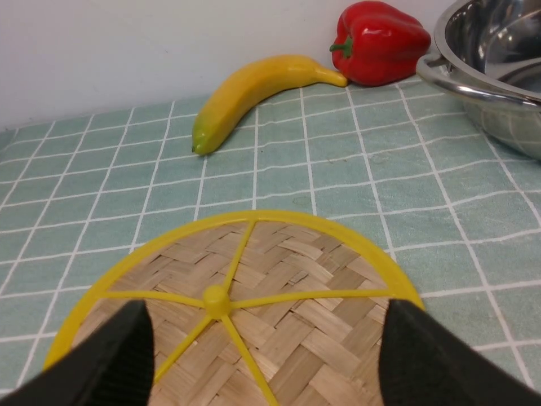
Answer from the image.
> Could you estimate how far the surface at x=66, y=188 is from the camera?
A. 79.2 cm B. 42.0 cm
B.
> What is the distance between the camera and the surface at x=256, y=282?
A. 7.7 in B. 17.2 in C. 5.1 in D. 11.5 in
D.
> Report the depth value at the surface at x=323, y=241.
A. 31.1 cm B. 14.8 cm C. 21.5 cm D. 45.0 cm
A.
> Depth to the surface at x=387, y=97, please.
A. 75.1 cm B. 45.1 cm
B.
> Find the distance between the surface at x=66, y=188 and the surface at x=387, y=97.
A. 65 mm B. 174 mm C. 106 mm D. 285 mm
D.
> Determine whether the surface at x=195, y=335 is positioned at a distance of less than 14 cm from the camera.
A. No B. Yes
A.
